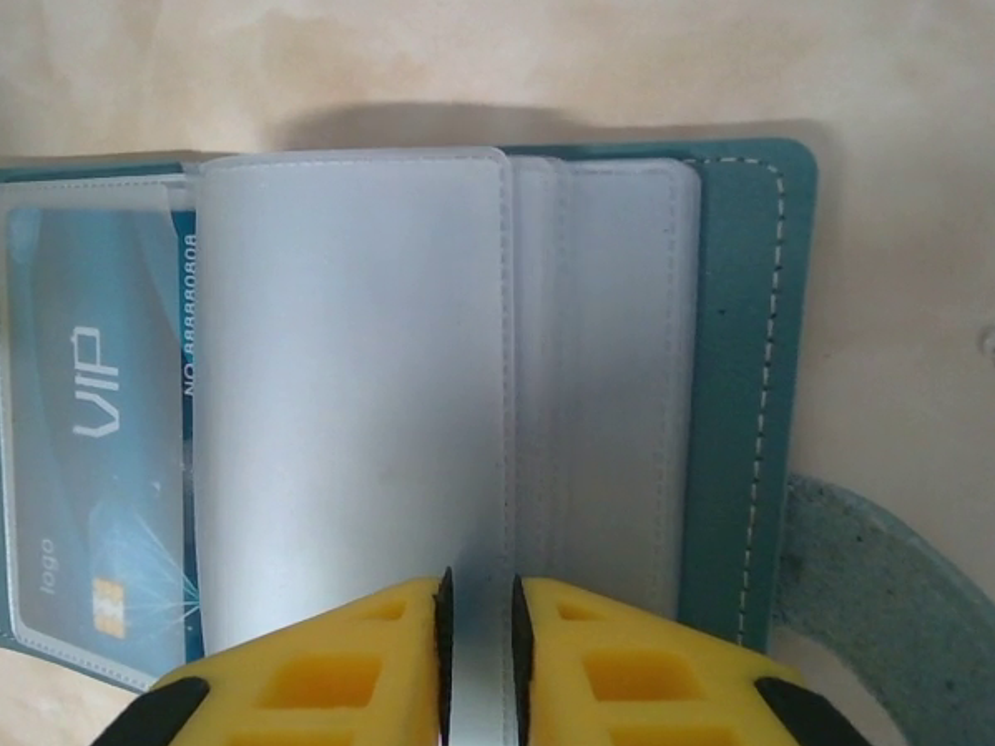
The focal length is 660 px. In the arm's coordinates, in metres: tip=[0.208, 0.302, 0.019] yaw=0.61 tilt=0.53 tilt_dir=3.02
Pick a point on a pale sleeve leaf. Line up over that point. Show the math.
Pale sleeve leaf: at (354, 389)
Where the gripper would land: (484, 608)
Gap right in the image ≈ -0.018 m
Gap up in the image ≈ 0.031 m
Image right, in the arm's axes = (cos(yaw), sin(yaw)) = (cos(0.61), sin(0.61)) = (0.820, 0.573)
Image up, in the arm's axes = (-sin(yaw), cos(yaw)) = (-0.573, 0.820)
Move = gap right × image right + gap up × image up = -0.018 × (0.820, 0.573) + 0.031 × (-0.573, 0.820) = (-0.033, 0.015) m
Goal = tip + move = (0.208, 0.302) + (-0.033, 0.015) = (0.175, 0.317) m
Length of the move = √((-0.033)² + 0.015²) = 0.036 m
Lined up to begin with (within 0.02 m)? 0.036 ≥ 0.02, so no
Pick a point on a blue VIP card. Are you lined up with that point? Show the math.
Blue VIP card: at (88, 439)
Where the gripper would land: (484, 608)
Gap right in the image ≈ -0.081 m
Gap up in the image ≈ 0.018 m
Image right, in the arm's axes = (cos(yaw), sin(yaw)) = (cos(0.61), sin(0.61)) = (0.820, 0.573)
Image up, in the arm's axes = (-sin(yaw), cos(yaw)) = (-0.573, 0.820)
Move = gap right × image right + gap up × image up = -0.081 × (0.820, 0.573) + 0.018 × (-0.573, 0.820) = (-0.077, -0.032) m
Goal = tip + move = (0.208, 0.302) + (-0.077, -0.032) = (0.131, 0.270) m
Length of the move = √((-0.077)² + (-0.032)²) = 0.083 m
Lined up (within 0.02 m)? 0.083 ≥ 0.02, so no
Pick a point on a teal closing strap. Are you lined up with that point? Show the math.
Teal closing strap: at (894, 588)
Where the gripper would land: (484, 608)
Gap right in the image ≈ 0.052 m
Gap up in the image ≈ 0.008 m
Image right, in the arm's axes = (cos(yaw), sin(yaw)) = (cos(0.61), sin(0.61)) = (0.820, 0.573)
Image up, in the arm's axes = (-sin(yaw), cos(yaw)) = (-0.573, 0.820)
Move = gap right × image right + gap up × image up = 0.052 × (0.820, 0.573) + 0.008 × (-0.573, 0.820) = (0.038, 0.036) m
Goal = tip + move = (0.208, 0.302) + (0.038, 0.036) = (0.246, 0.338) m
Length of the move = √(0.038² + 0.036²) = 0.052 m
Lined up (within 0.02 m)? 0.052 ≥ 0.02, so no
